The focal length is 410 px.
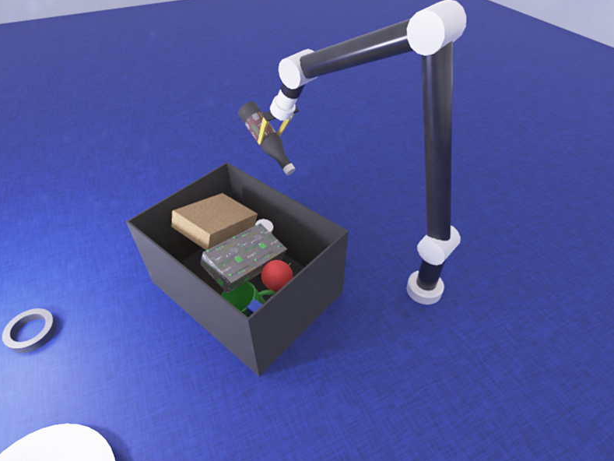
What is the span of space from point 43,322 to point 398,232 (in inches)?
37.64

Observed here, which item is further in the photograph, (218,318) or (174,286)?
(174,286)

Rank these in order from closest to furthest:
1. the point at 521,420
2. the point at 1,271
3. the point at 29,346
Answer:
the point at 521,420, the point at 29,346, the point at 1,271

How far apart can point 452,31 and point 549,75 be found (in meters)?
1.65

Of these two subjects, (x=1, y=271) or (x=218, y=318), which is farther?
(x=1, y=271)

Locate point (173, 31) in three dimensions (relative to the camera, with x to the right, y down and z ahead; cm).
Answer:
(-78.7, -117.4, 240.2)

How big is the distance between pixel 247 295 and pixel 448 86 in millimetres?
591

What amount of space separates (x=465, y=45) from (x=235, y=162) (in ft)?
5.10

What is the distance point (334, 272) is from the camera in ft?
3.08

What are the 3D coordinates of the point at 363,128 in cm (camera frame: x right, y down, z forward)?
(22.1, -40.1, 160.8)

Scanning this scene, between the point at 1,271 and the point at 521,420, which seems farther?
the point at 1,271

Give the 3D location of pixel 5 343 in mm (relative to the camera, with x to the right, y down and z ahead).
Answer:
(-682, 256, 917)

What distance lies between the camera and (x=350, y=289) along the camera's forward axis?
1048mm

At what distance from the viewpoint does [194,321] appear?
0.98 meters

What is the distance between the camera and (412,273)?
3.415 ft

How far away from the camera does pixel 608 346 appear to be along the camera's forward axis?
0.93 meters

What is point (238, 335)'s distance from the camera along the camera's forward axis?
816 millimetres

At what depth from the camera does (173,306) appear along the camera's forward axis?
39.94 inches

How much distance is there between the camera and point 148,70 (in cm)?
201.5

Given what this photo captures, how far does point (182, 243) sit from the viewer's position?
1082 millimetres

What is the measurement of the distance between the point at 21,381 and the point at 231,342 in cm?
46.2

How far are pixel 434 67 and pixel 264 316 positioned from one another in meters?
0.53

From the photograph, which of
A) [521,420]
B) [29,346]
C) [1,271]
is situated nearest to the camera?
[521,420]
